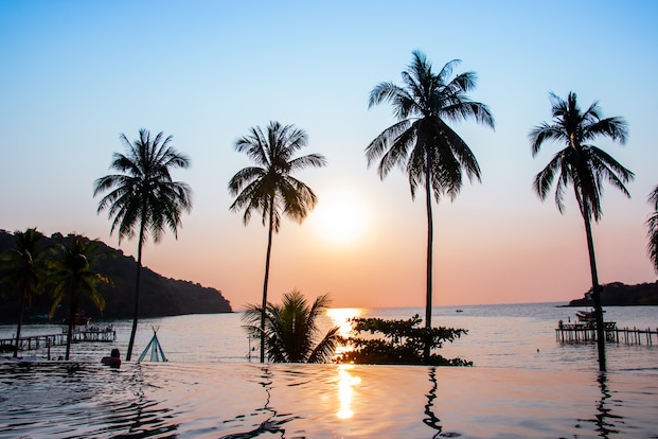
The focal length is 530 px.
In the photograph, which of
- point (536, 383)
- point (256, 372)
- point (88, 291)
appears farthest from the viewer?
point (88, 291)

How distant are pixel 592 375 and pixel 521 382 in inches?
70.6

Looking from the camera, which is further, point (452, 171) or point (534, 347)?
point (534, 347)

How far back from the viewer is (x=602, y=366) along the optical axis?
25866 mm

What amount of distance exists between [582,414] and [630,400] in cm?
151

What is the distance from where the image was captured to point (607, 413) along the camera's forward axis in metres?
7.03

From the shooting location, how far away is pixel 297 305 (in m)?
23.4

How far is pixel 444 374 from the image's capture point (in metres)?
12.1

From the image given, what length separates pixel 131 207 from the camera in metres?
32.7

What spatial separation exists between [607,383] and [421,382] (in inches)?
134

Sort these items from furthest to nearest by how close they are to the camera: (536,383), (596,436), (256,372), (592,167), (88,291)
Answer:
(88,291)
(592,167)
(256,372)
(536,383)
(596,436)

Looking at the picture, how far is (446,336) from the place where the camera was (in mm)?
21047

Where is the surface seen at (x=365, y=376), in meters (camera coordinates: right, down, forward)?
(0.80, 3.49, 11.83)

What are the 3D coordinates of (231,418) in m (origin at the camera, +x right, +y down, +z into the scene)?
(-1.32, 2.69, 7.21)

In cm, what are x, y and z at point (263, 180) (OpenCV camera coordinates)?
(-384, -226, 3117)

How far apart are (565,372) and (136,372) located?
35.0ft

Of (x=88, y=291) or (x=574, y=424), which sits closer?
(x=574, y=424)

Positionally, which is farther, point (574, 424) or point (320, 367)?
point (320, 367)

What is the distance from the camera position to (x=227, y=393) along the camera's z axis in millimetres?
9652

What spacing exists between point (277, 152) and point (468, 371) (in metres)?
21.3

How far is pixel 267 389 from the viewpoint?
33.5 feet

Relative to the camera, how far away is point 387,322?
840 inches

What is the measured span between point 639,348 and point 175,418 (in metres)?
69.9
